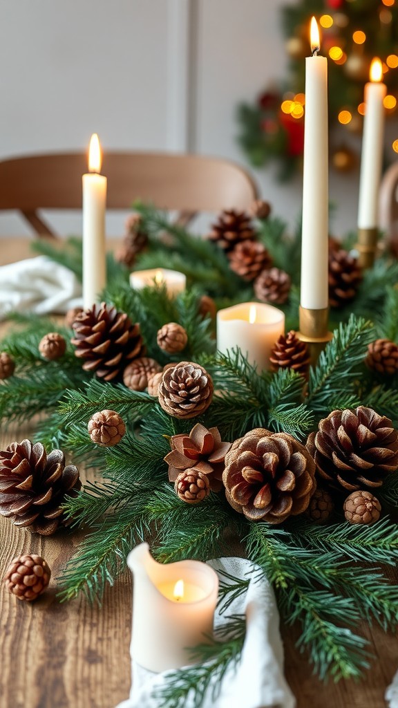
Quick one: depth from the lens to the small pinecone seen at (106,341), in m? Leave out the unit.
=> 0.945
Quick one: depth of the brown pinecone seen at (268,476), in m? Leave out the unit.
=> 0.797
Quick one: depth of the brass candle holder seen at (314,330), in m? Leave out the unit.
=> 0.935
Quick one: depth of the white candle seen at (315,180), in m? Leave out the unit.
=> 0.890
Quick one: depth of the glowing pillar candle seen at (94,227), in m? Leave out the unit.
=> 1.047
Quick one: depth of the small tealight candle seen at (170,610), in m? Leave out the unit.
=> 0.722
